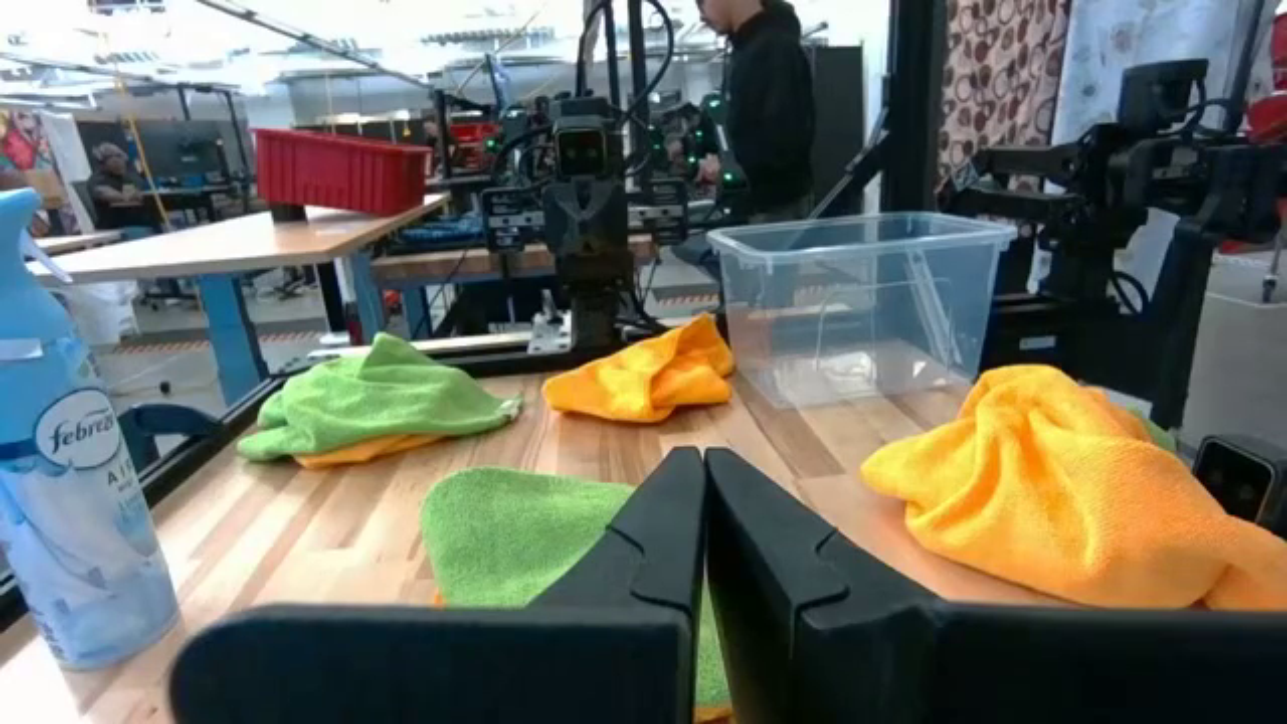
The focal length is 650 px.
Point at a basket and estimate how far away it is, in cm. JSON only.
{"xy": [324, 169], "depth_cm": 189.4}
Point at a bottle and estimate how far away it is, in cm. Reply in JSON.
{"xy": [77, 533], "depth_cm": 32.8}
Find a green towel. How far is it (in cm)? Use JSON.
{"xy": [383, 393], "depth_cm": 59.3}
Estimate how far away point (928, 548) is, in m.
0.386
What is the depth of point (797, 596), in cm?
6.1
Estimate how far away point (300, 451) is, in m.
0.549
